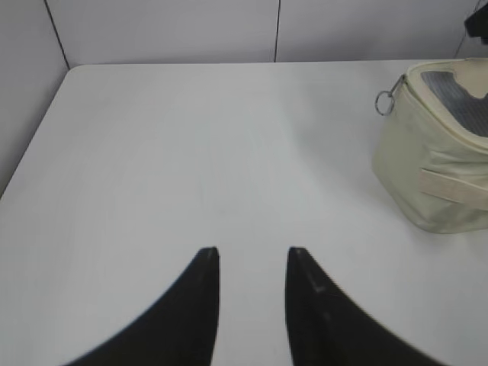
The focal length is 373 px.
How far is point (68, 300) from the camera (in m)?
0.38
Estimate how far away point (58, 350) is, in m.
0.34
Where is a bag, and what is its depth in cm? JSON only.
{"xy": [435, 145], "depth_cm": 37.2}
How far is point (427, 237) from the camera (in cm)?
43.9
